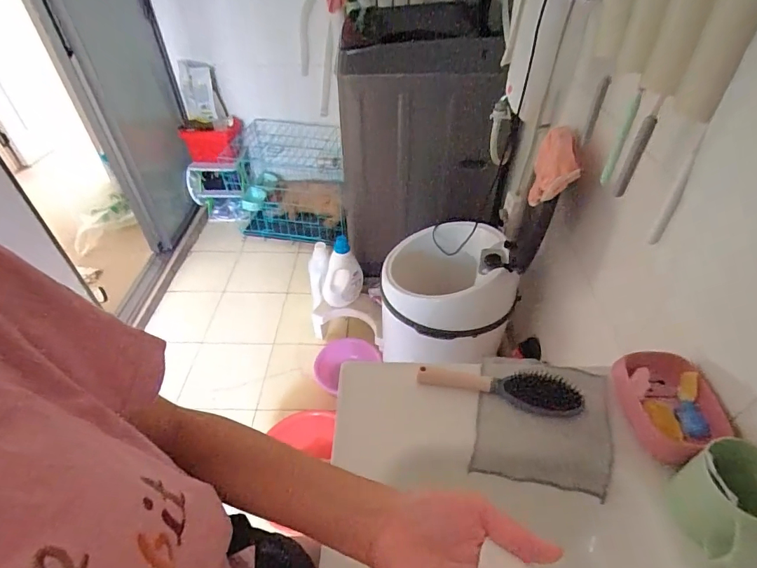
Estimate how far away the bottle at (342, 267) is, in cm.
164.1
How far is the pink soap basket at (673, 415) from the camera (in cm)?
55.4
